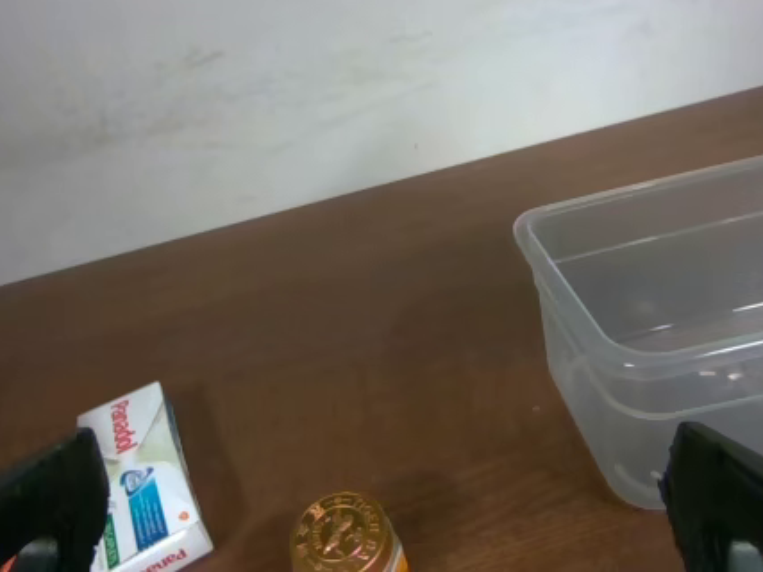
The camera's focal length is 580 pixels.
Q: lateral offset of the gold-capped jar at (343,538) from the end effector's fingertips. Left 0.7 in
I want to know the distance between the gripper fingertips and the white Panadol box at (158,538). 8.8 in
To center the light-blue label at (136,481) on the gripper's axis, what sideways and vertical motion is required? Left 5.1 in; down 6.3 in
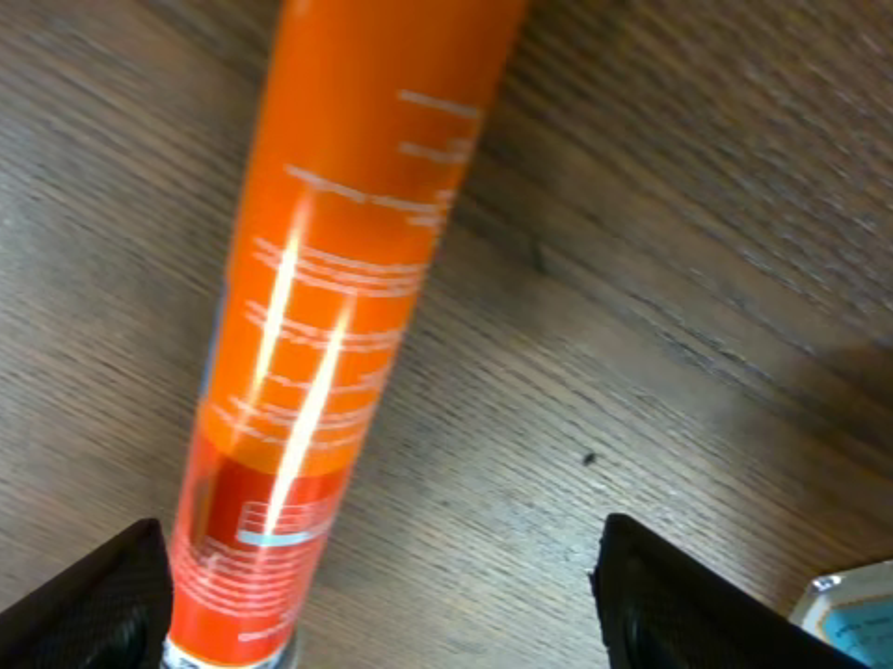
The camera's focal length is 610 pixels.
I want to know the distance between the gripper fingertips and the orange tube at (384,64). 2.8 in
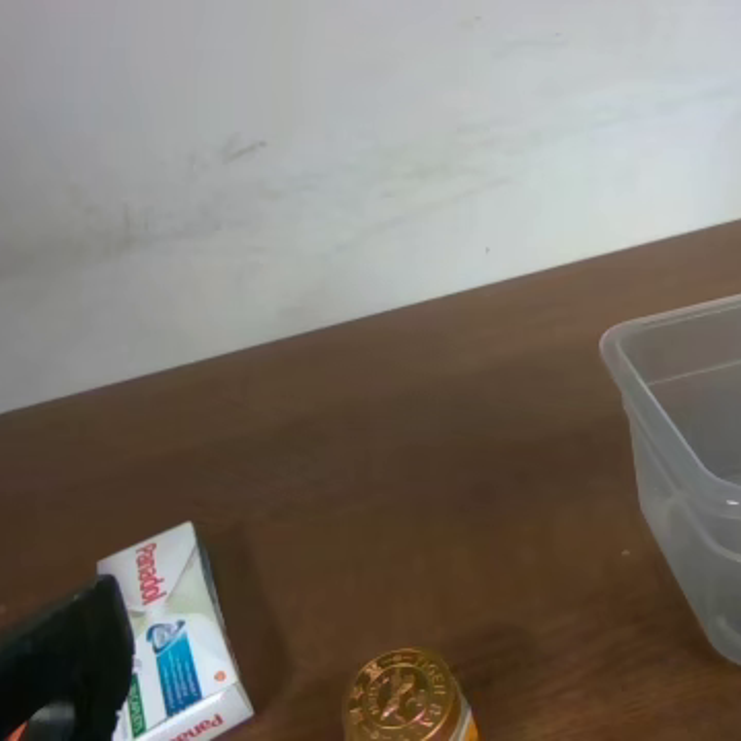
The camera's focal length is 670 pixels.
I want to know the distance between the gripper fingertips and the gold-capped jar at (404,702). 5.7 in
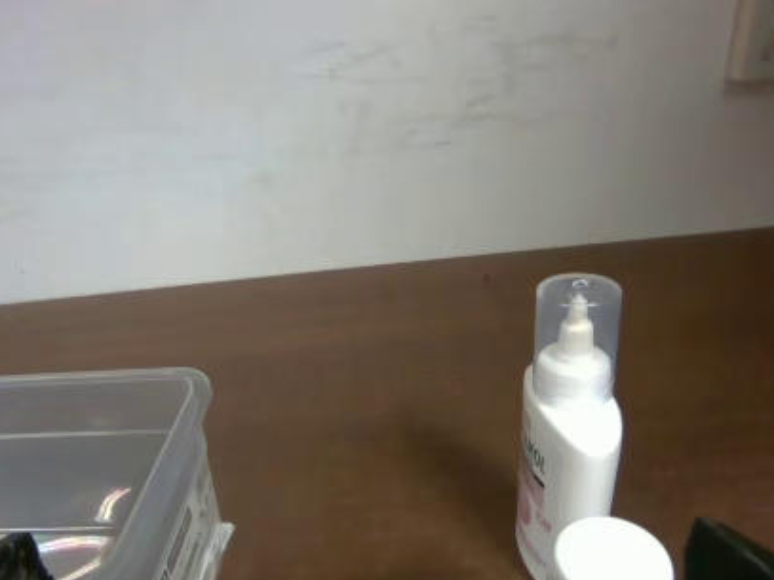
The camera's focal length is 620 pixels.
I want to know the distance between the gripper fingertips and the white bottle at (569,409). 6.3 in
